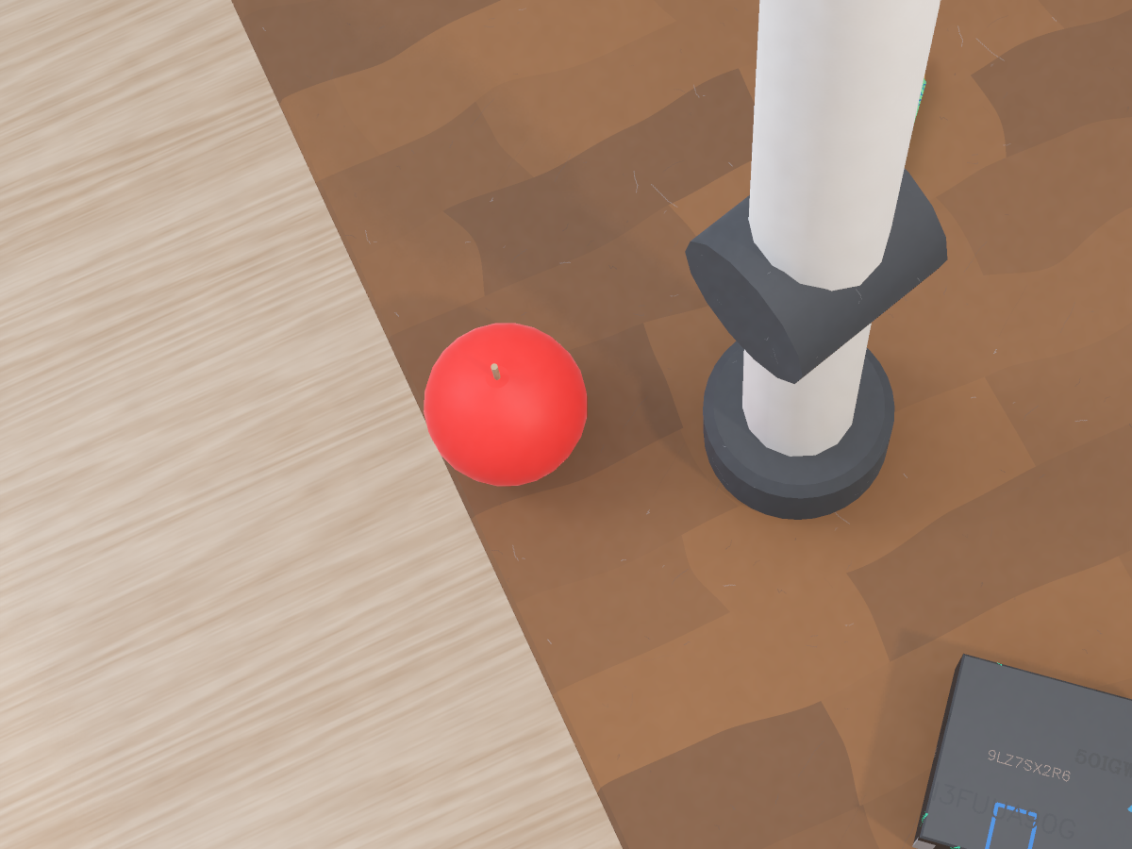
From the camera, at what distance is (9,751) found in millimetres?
1400

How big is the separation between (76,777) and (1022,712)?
0.912m

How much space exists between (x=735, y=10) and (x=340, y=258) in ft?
2.501

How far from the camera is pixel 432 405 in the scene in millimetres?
704

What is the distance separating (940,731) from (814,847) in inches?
2.50

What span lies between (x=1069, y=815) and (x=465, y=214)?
341 millimetres

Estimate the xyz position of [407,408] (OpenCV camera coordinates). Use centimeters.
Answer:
(-12.6, -1.2, 147.2)

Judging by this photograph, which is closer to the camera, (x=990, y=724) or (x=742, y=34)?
(x=990, y=724)

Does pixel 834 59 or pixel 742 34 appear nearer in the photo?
pixel 834 59

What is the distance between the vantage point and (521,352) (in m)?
0.697

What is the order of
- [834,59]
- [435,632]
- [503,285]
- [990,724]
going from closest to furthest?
[834,59] < [990,724] < [503,285] < [435,632]

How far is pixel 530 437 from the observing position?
0.693 m

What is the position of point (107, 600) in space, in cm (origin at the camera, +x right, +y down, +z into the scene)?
(-35.6, 13.6, 143.6)

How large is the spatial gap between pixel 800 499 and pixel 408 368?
17.3cm

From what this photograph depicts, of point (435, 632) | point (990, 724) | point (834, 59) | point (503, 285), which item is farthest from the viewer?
point (435, 632)

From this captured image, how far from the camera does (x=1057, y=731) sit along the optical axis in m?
0.662

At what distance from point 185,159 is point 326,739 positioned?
514 mm

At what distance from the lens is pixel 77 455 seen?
1.480m

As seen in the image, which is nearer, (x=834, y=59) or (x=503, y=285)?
(x=834, y=59)

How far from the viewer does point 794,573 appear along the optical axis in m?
0.718

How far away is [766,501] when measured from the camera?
2.320 feet

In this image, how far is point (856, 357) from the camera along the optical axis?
2.046 feet

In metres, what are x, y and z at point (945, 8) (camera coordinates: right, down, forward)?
(0.164, -0.179, 0.799)
